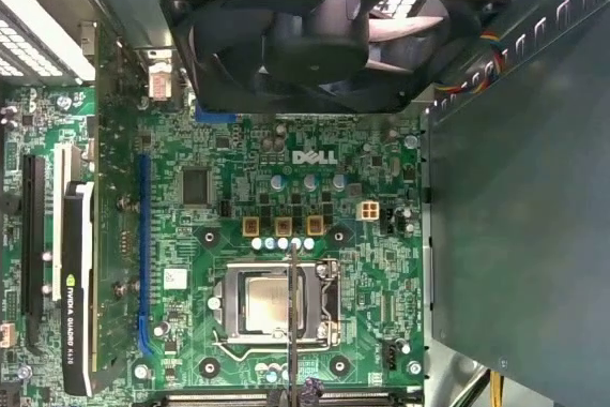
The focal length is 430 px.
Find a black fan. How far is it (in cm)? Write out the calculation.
Location: (269, 46)
Edge pixels: (177, 45), (468, 45)
Apparent span = 468 - 177 = 291 px
Physical span: about 9.4 cm
Depth = focal length * physical span / apparent span = 430 * 9.4 / 291 = 13.9 cm
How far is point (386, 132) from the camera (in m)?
0.25
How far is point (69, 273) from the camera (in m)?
0.17
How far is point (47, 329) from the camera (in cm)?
24.2
